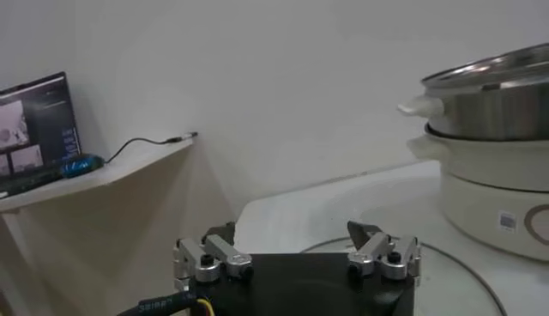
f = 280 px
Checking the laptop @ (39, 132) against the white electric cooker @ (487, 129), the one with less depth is the white electric cooker.
